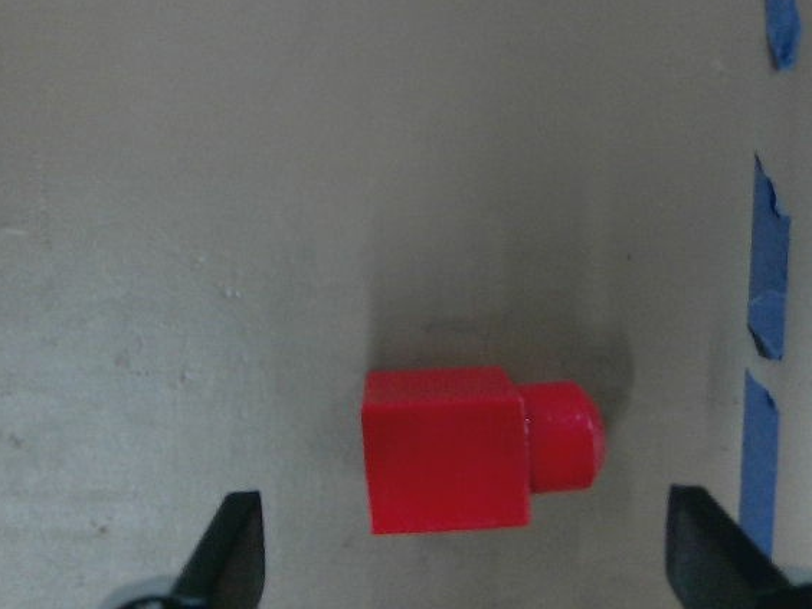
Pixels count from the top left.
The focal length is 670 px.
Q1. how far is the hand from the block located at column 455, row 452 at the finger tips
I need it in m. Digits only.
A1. 0.020

